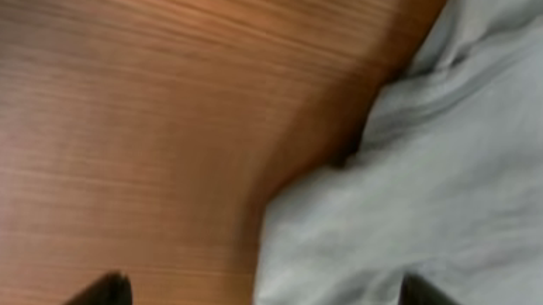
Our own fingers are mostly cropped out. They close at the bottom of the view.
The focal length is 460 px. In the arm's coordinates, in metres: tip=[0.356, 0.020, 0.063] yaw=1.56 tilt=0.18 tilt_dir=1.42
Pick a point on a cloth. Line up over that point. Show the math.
Cloth: at (524, 187)
Going straight down, the gripper lands at: (226, 131)
Error right in the image ≈ 0.132 m
Error up in the image ≈ -0.040 m
Image right, in the arm's axes = (cos(yaw), sin(yaw)) = (cos(1.56), sin(1.56)) = (0.011, 1.000)
Image up, in the arm's axes = (-sin(yaw), cos(yaw)) = (-1.000, 0.011)
Move = error right · image right + error up · image up = 0.132 · (0.011, 1.000) + (-0.040) · (-1.000, 0.011) = (0.041, 0.132) m
Goal = tip + move = (0.356, 0.020) + (0.041, 0.132) = (0.397, 0.152) m
Length of the move = √(0.041² + 0.132²) = 0.138 m
Lined up already (within 0.02 m)? 0.138 ≥ 0.02, so no
